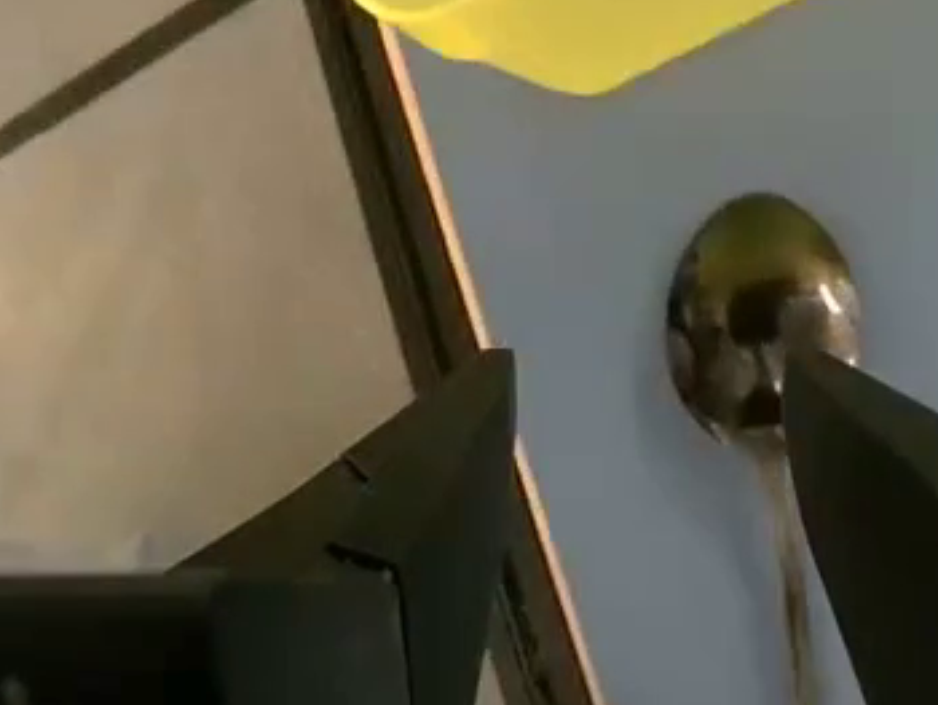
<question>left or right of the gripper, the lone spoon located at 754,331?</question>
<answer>Going by the photo, right.</answer>
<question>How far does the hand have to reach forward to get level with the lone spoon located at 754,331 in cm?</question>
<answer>5.5 cm or so.</answer>
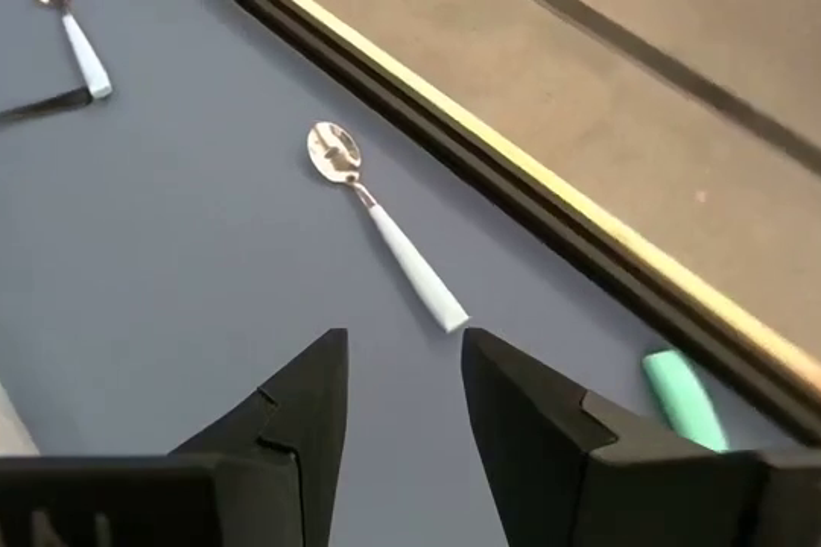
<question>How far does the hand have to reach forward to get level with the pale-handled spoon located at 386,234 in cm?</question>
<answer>18.7 cm or so.</answer>
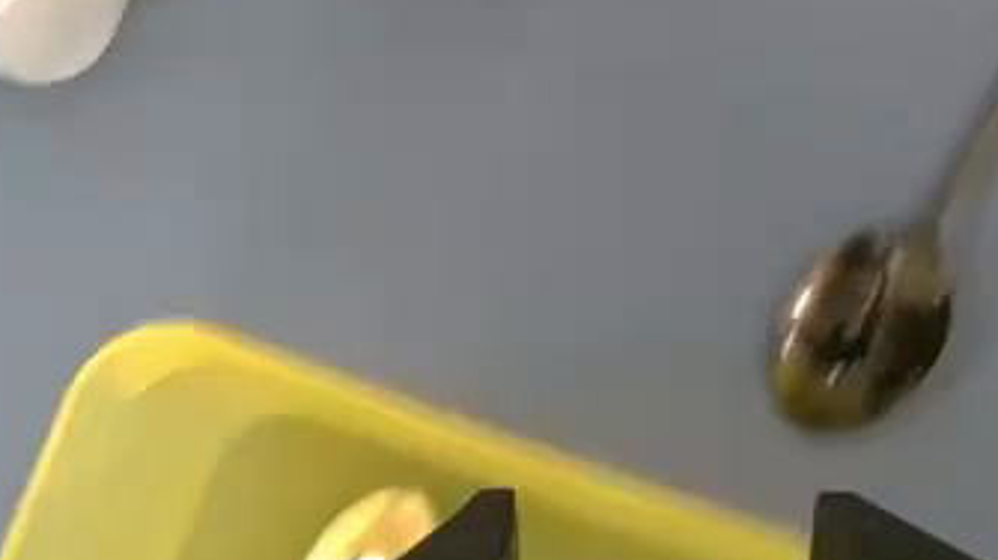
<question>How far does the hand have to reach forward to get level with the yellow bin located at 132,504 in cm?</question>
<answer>8.9 cm or so.</answer>
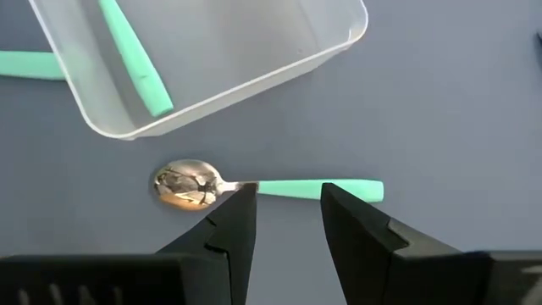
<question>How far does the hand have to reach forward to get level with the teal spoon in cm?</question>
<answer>10.6 cm or so.</answer>
